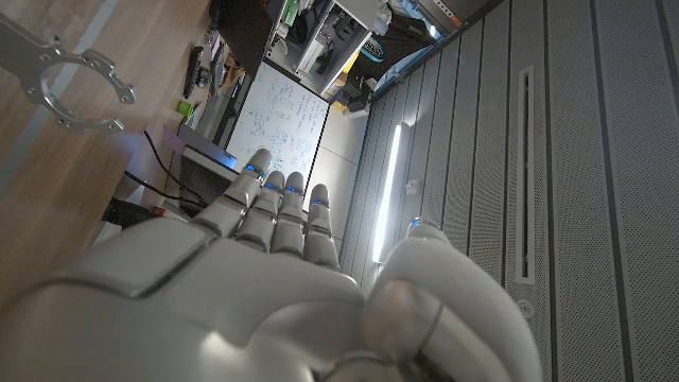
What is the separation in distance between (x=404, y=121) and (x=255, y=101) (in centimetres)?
144.9

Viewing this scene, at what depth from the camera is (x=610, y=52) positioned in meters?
1.172

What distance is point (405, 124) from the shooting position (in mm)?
2297

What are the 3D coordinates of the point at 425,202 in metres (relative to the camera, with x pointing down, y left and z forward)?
(0.039, -0.716, 1.849)

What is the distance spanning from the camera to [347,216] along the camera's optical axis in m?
2.678

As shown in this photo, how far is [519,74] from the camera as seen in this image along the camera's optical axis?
1.525 meters

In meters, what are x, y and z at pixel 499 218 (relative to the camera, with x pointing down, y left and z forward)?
(0.114, -0.951, 1.362)

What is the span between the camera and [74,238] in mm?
370

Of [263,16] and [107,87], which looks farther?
[263,16]

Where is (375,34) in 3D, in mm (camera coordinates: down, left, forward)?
(-1328, -355, 2083)

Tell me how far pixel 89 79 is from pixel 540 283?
5.250 feet

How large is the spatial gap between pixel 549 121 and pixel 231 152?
2157 millimetres

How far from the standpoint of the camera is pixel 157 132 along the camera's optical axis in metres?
0.603

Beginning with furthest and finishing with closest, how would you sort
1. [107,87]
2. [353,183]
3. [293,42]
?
[353,183], [293,42], [107,87]

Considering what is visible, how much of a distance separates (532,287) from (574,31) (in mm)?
1353

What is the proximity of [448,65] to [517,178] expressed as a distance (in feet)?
4.090

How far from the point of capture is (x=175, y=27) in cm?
45.1

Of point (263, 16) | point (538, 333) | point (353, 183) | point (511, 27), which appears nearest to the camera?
point (263, 16)

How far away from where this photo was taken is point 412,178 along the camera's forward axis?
204.6cm

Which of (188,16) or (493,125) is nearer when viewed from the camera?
(188,16)

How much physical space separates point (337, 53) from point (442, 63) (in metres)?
0.974

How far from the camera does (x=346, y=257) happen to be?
251.1cm

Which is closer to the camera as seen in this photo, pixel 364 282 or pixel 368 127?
pixel 364 282
